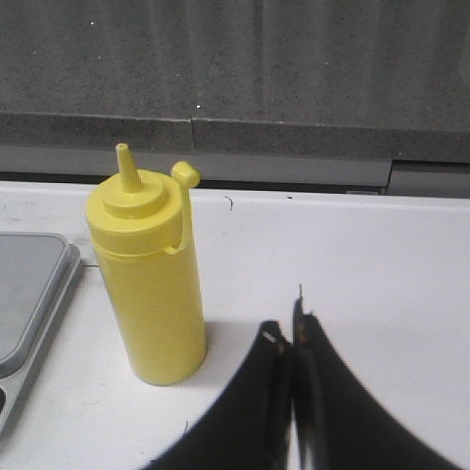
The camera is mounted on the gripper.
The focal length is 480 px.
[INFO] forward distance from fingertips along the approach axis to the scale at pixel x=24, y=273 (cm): 27
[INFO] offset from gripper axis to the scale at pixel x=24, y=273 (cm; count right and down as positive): -22, 11
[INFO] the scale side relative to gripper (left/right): left
